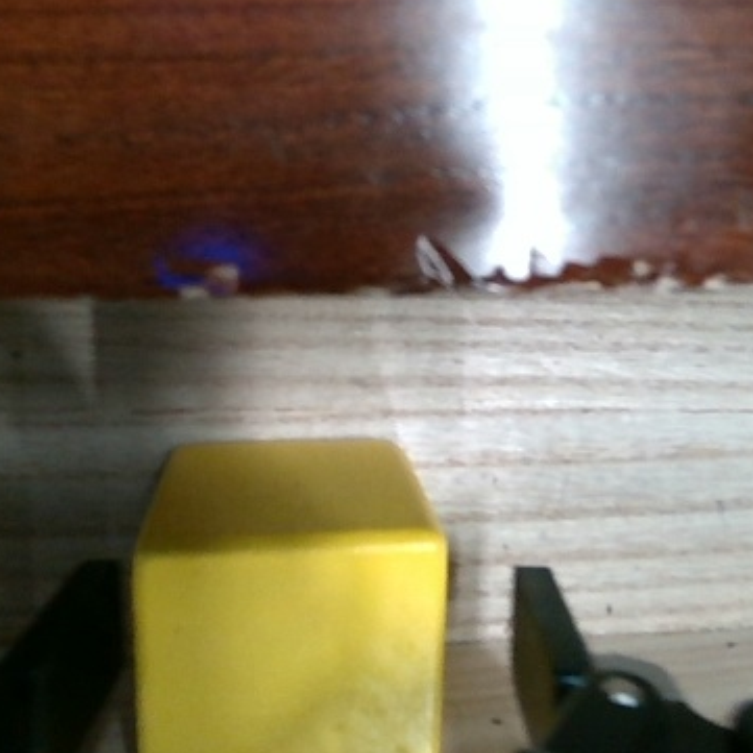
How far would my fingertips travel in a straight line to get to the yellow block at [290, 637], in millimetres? 38 millimetres
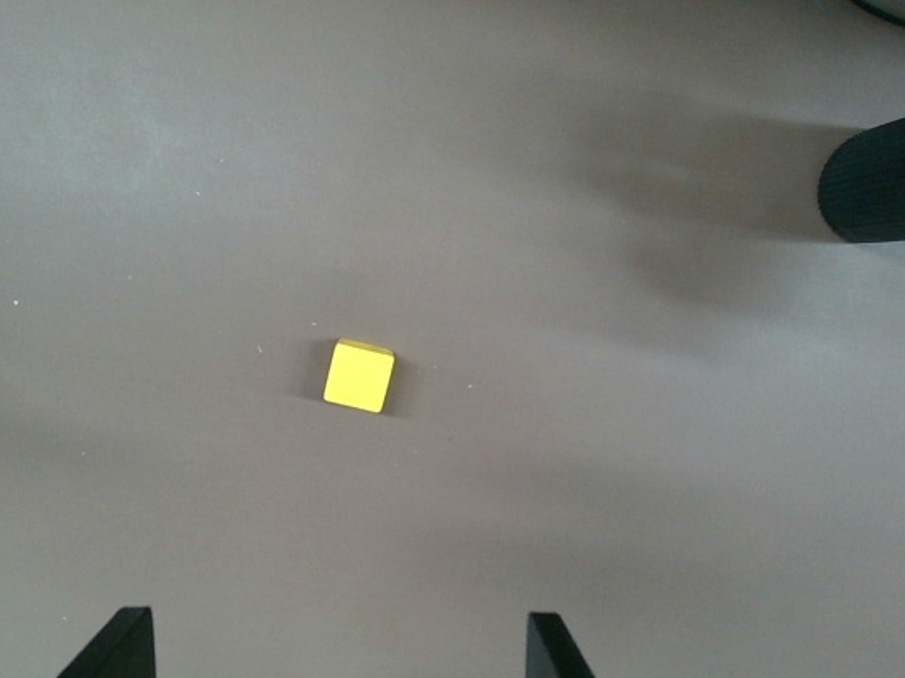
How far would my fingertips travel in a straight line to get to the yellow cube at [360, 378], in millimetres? 375 millimetres
